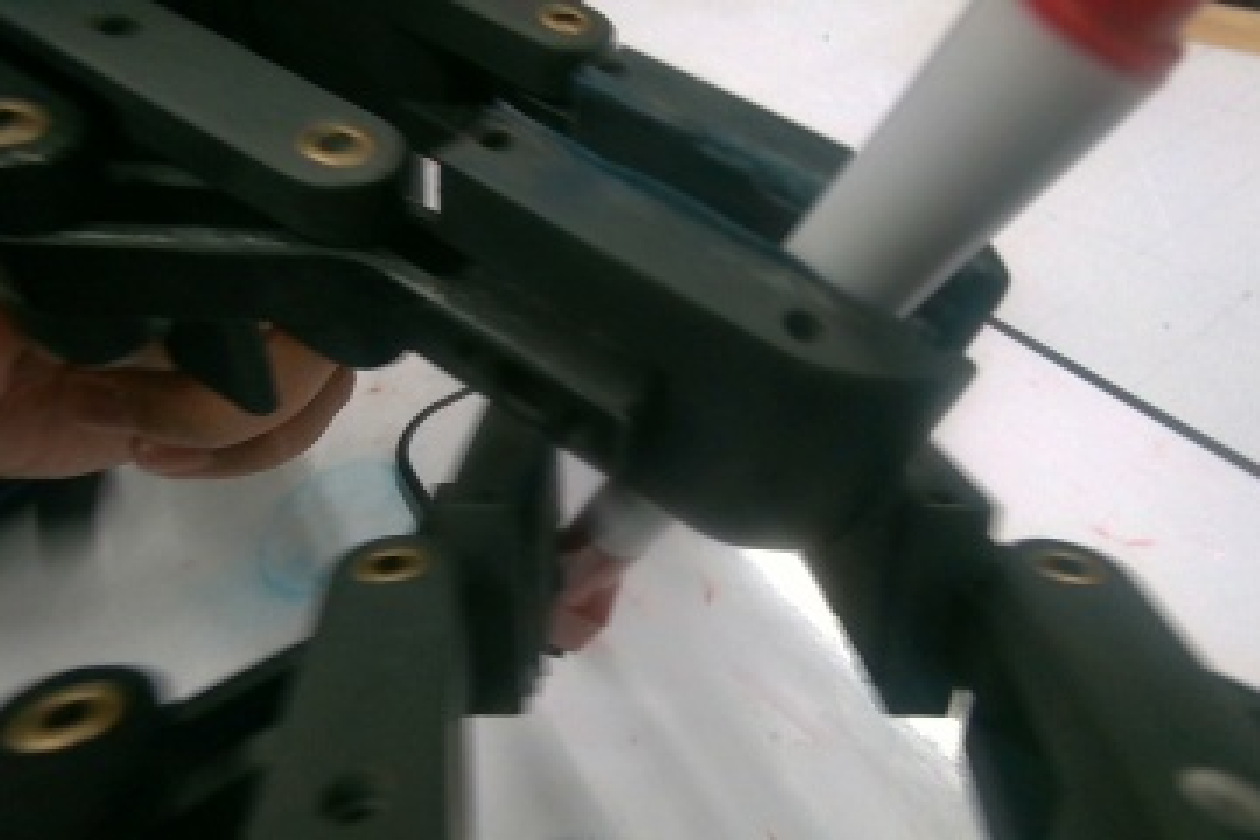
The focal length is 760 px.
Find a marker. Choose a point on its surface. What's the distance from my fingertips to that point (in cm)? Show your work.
Where the fingertips would meet: pixel (681, 464), depth ≈ 11.2 cm
Marker: pixel (1041, 68), depth ≈ 4.9 cm
Ahead = object depth - fingertip depth = 4.9 - 11.2 = -6.3 cm
Right of the fingertips ≈ 1.8 cm
Down from the fingertips ≈ -2.9 cm
Total distance = √(ahead² + right² + down²) = √((-6.3)² + 1.8² + (-2.9)²) = 7.2 cm
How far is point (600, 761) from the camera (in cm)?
14.3
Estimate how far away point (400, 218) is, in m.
0.072
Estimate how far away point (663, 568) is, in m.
0.171
